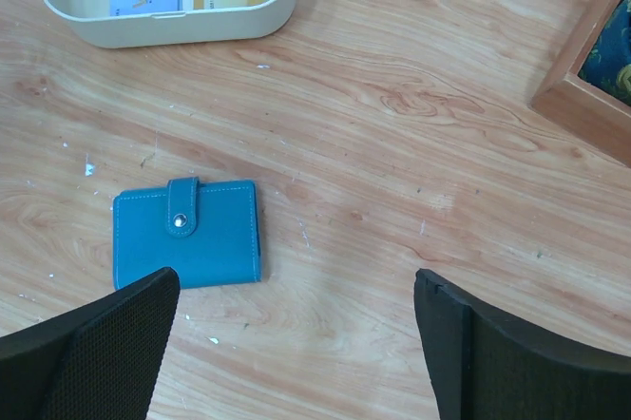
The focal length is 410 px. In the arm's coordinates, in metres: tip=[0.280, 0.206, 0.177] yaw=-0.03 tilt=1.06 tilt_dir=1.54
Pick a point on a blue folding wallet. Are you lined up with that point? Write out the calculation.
Blue folding wallet: at (185, 222)
Where the gripper would land, going straight down: (304, 293)
Error right in the picture ≈ -0.083 m
Error up in the picture ≈ 0.049 m
Picture right, in the arm's axes = (cos(yaw), sin(yaw)) = (cos(-0.03), sin(-0.03)) = (1.000, -0.030)
Picture up, in the arm's axes = (-sin(yaw), cos(yaw)) = (0.030, 1.000)
Move = error right × picture right + error up × picture up = -0.083 × (1.000, -0.030) + 0.049 × (0.030, 1.000) = (-0.082, 0.051) m
New position = tip + move = (0.280, 0.206) + (-0.082, 0.051) = (0.198, 0.257) m
Length of the move = √((-0.082)² + 0.051²) = 0.097 m
Lined up (within 0.02 m)? 0.097 ≥ 0.02, so no
